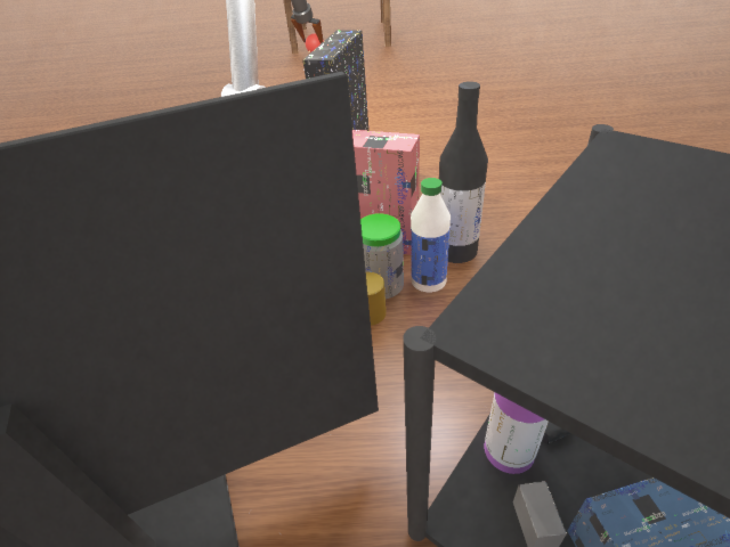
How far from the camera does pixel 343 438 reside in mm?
585

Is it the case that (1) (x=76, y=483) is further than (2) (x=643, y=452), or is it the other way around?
(1) (x=76, y=483)

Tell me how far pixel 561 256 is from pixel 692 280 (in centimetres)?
8.3

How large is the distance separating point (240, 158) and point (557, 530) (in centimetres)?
43.7

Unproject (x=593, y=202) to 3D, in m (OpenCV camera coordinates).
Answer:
(0.191, -0.060, 0.383)

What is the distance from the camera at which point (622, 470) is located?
517mm

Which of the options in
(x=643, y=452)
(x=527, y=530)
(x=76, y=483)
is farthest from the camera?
(x=527, y=530)

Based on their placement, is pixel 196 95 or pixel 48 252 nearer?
pixel 48 252

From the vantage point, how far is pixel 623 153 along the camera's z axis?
1.445 feet

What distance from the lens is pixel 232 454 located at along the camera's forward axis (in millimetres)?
459

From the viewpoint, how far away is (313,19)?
1.397 meters

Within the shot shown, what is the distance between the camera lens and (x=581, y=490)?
504 mm

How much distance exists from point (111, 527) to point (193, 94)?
1.506 metres

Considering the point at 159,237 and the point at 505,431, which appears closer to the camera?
the point at 159,237

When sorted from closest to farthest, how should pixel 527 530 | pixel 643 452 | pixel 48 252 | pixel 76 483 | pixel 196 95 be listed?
pixel 643 452 < pixel 48 252 < pixel 76 483 < pixel 527 530 < pixel 196 95

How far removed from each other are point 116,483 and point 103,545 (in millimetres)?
60

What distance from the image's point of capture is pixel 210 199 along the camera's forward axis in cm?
28.9

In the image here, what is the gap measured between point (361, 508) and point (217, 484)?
0.172 m

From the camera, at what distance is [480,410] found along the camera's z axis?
1.969ft

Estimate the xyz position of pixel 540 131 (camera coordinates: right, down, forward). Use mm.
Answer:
(455, -369, 1190)

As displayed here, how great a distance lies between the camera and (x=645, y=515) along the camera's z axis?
0.408 meters

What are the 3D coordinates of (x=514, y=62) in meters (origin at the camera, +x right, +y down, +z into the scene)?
(0.525, -0.741, 1.605)

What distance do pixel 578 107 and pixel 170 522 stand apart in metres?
1.347
